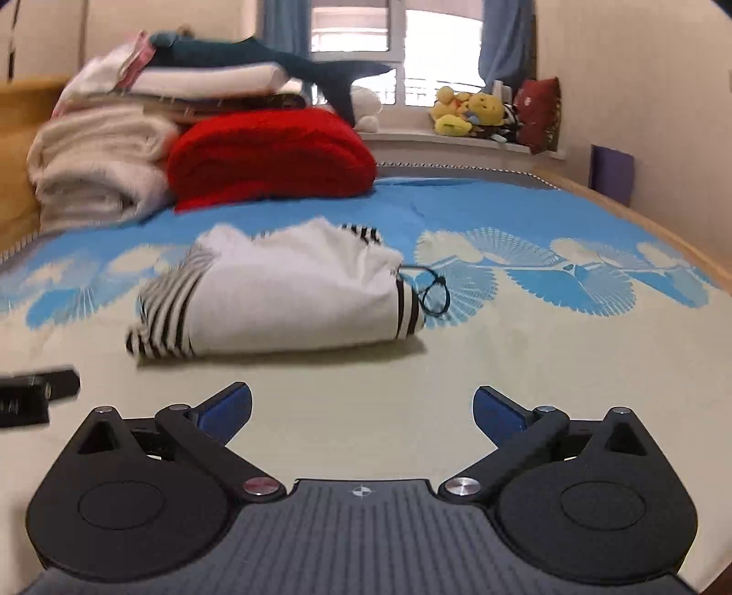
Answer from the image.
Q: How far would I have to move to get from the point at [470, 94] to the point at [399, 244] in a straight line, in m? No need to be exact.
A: I get 1.29 meters.
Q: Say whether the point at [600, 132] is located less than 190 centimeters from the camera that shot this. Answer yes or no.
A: yes
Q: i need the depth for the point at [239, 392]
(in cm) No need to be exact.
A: The depth is 11 centimeters.
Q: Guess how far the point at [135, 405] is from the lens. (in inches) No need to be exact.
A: Close to 11 inches.
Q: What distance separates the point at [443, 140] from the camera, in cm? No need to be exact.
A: Around 132 centimeters.
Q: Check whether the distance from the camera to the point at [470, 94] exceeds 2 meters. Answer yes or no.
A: no
